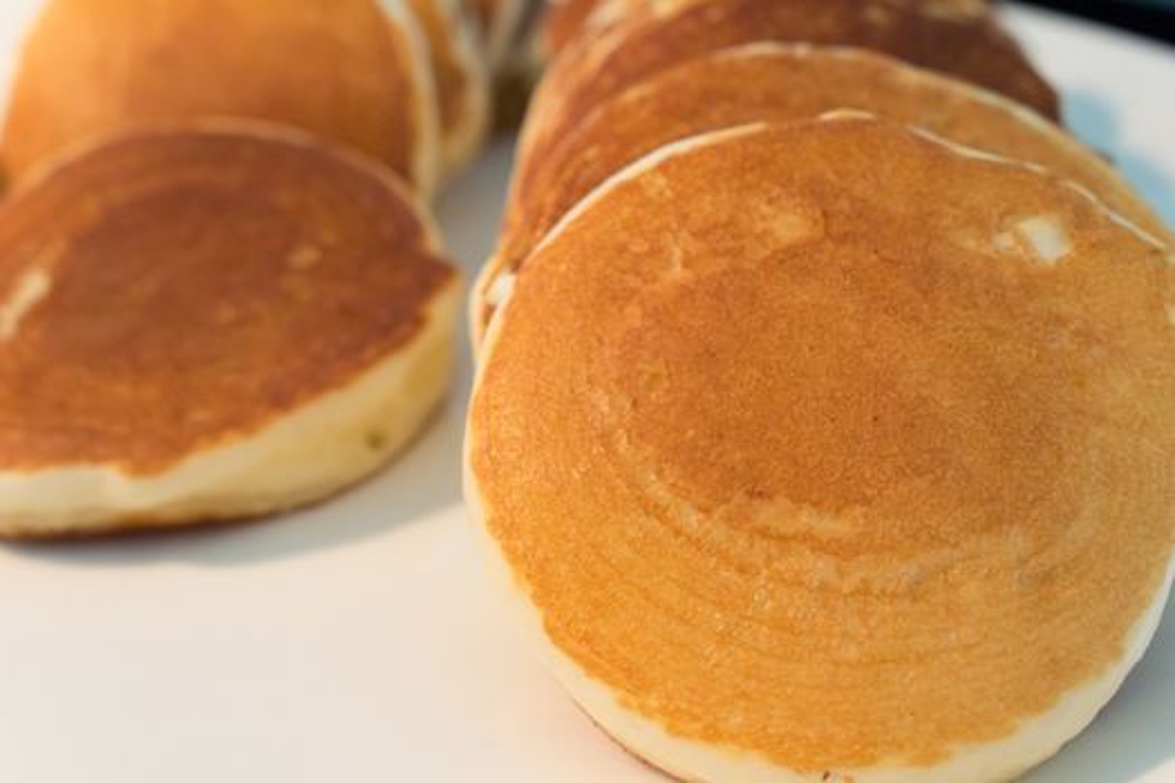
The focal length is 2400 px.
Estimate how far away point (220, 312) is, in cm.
40.9
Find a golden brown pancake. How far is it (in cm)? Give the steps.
Position in the image: (784, 97)
Opposite edges: (522, 164), (1100, 157)
Apparent size = √((1100 − 522)² + (164 − 157)²) = 578 px
Actual size ≈ 9.0 cm
Distance from the camera = focal length × actual size ÷ apparent size = 2400 × 9.0 ÷ 578 = 37.4 cm
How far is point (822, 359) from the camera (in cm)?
33.1
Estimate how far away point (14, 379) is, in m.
0.398
